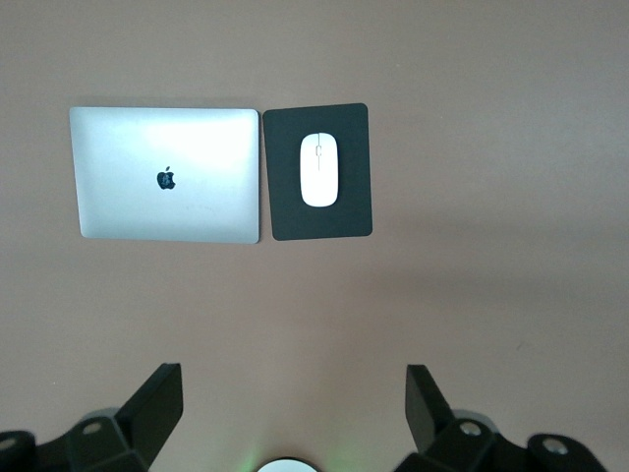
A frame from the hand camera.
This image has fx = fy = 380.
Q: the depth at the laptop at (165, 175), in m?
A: 0.615 m.
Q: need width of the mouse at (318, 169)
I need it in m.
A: 0.060 m.
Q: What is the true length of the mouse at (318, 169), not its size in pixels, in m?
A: 0.114 m.
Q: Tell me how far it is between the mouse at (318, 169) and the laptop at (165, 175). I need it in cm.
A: 25.0 cm.
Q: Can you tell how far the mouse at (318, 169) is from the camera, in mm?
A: 592 mm.
